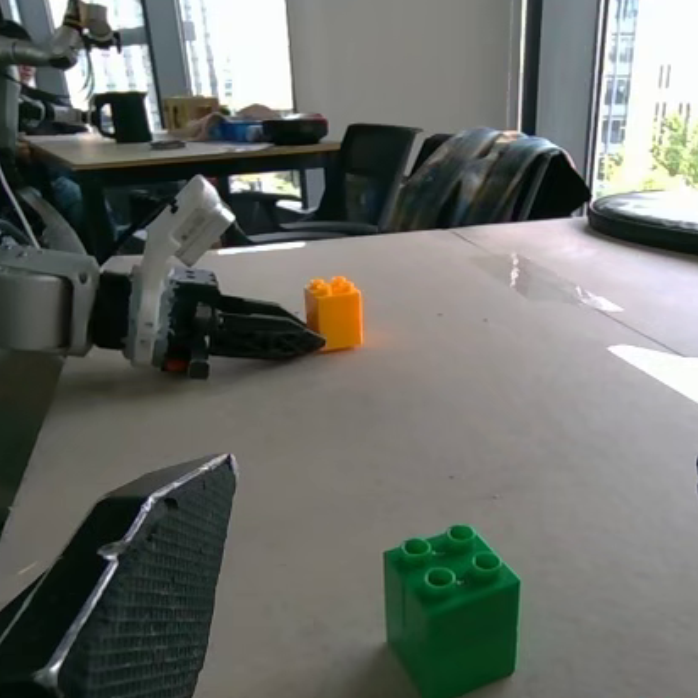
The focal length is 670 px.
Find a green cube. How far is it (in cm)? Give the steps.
Pixel: (449, 588)
Opposite edges: (424, 538), (483, 683)
Span in pixels = √((483 − 424)² + (683 − 538)²) = 157 px
Physical span ≈ 4.7 cm
Distance from the camera = focal length × physical span ÷ span in pixels = 670 × 4.7 ÷ 157 = 20.1 cm
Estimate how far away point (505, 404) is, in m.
0.380
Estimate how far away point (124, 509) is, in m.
0.076
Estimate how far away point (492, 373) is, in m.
0.422
